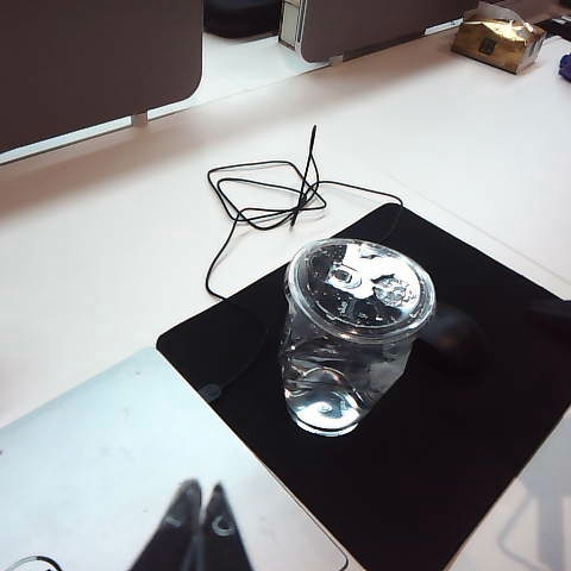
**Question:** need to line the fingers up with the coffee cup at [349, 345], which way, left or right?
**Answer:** Right.

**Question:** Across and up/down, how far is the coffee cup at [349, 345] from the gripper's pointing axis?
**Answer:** 6.5cm to the right, 11.9cm down.

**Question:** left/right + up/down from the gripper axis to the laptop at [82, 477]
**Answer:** 11.4cm to the left, 21.9cm down.

